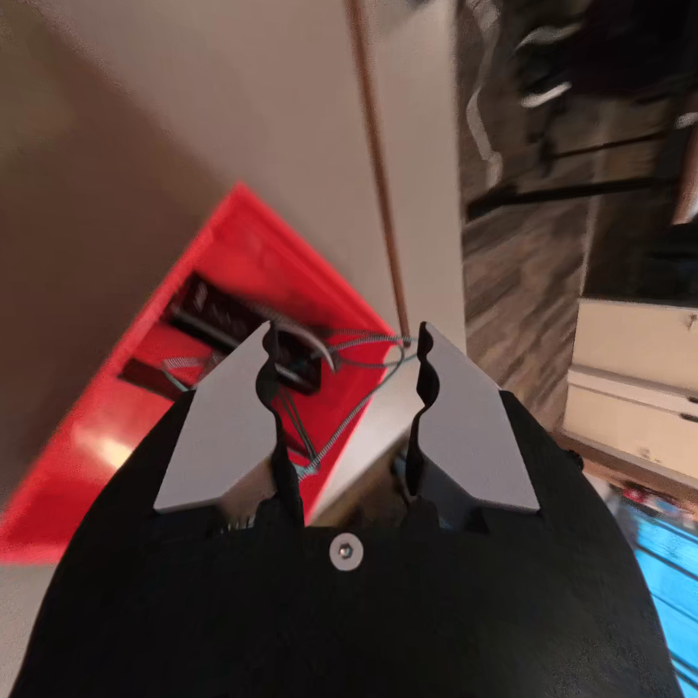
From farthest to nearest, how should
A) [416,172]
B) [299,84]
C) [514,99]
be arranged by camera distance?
[514,99]
[416,172]
[299,84]

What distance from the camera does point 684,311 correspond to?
2777 millimetres

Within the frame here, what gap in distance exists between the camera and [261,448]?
73mm

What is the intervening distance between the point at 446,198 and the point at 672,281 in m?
3.705

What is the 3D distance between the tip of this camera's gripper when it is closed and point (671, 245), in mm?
3954

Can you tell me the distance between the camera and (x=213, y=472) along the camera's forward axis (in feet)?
0.221

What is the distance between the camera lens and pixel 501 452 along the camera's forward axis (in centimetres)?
7.2

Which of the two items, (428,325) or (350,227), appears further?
(350,227)

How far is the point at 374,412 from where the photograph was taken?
0.483m

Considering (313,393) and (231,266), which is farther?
(313,393)

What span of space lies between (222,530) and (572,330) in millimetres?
4397

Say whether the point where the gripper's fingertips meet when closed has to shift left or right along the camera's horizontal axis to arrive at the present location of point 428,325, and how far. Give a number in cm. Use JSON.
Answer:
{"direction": "right", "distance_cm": 3.5}

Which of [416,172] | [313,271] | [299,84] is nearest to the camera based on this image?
[313,271]

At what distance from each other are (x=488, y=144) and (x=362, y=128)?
1.735m

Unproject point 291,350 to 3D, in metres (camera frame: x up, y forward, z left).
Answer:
(-0.002, 0.306, 0.060)

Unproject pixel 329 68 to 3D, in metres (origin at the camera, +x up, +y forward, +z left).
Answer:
(0.287, 0.300, 0.020)

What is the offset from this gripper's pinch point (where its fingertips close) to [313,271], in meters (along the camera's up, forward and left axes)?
(0.054, 0.102, 0.031)

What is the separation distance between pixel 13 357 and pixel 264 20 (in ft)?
1.118

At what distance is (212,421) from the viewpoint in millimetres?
80

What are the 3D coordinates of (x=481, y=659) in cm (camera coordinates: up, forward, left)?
(-4.2, 3.9, -1.8)

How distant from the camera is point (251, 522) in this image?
70mm

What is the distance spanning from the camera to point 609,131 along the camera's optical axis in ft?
8.439

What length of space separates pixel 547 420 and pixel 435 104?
4.328 m

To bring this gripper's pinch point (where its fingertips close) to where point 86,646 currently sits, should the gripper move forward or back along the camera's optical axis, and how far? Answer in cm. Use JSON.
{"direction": "back", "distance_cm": 11.0}

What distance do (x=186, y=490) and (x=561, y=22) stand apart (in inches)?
109.98

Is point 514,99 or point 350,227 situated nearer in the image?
point 350,227

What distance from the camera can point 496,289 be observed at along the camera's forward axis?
6.891 ft
